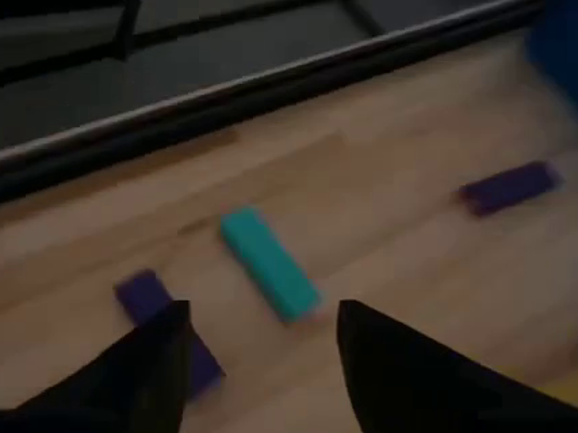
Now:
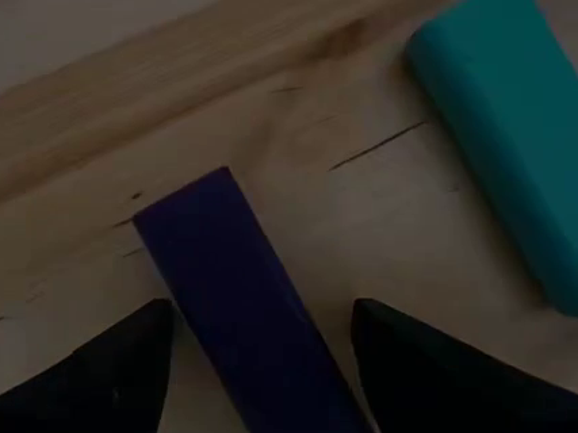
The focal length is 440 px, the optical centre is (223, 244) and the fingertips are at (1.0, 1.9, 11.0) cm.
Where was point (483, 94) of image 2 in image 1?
[244, 244]
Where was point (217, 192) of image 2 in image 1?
[151, 275]
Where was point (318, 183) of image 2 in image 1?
[190, 278]
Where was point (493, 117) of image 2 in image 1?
[248, 252]
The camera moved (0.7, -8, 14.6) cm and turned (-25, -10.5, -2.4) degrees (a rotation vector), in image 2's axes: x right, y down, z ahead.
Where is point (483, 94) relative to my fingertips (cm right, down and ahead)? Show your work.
In image 1: (244, 244)
Lens distortion: small
Corrected for the turn = (244, 244) rotated by (25, 10.5, 2.4) degrees = (339, 38)
Parallax in x = 339 − 483 = -144 px
Pixels from centre = 339 − 223 = 116 px
Depth = (focal length × move right − pixels from centre × move ahead) / parallax = (440 × 0.7 − 116 × 14.6) / (-144) = (308 − 1693.6) / (-144) = -1385.6 / (-144) = 9.6 cm
Right of the camera = (x − centre x) × depth / focal length = (483 − 223) × 9.6 / 440 = 5.7 cm
Down from the camera = (y − centre y) × depth / focal length = (94 − 244) × 9.6 / 440 = -3.3 cm
From the fingertips = (right, down, depth) − fingertips = (5.7, -3.3, 9.6) − (1.0, 1.9, 11.0) = (4.7, -5.2, -1.4) cm
Between the fingers? no
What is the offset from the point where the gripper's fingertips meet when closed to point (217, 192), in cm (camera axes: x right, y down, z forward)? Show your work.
In image 1: (151, 275)
Lens distortion: small
Corrected for the turn = (151, 275) rotated by (25, 10.5, 2.4) degrees = (234, 74)
Parallax in y = 74 − 192 = -118 px
Pixels from centre = 74 − 244 = -170 px
Depth = (focal length × move down − pixels from centre × move ahead) / parallax = (440 × (-8) − (-170) × 14.6) / (-118) = (-3520 − (-2482)) / (-118) = -1038 / (-118) = 8.8 cm
Right of the camera = (x − centre x) × depth / focal length = (217 − 223) × 8.8 / 440 = -0.1 cm
Down from the camera = (y − centre y) × depth / focal length = (192 − 244) × 8.8 / 440 = -1.0 cm
From the fingertips = (right, down, depth) − fingertips = (-0.1, -1.0, 8.8) − (1.0, 1.9, 11.0) = (-1.1, -2.9, -2.2) cm
Between the fingers? no
